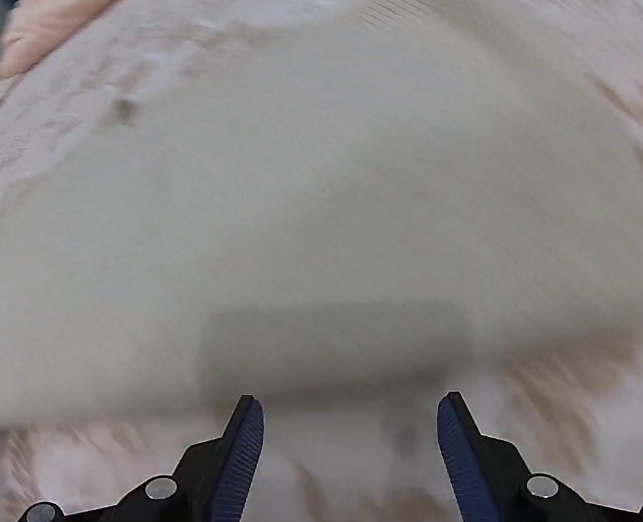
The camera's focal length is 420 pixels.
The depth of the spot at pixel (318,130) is 0.234 meters.
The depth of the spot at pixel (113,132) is 0.350 meters.
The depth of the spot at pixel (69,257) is 0.285 meters.
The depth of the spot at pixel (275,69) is 0.282 meters.
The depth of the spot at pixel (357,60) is 0.254 meters.
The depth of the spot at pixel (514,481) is 0.072 meters.
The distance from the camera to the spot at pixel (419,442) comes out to 0.144 meters.
